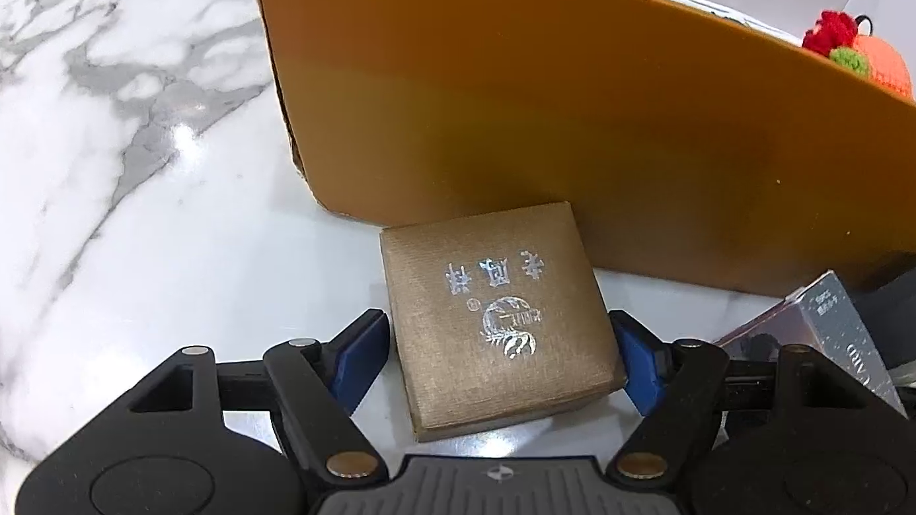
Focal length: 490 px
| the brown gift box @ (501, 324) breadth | 5.3 cm. |
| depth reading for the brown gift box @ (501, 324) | 11.8 cm. |
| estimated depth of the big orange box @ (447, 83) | 11.4 cm. |
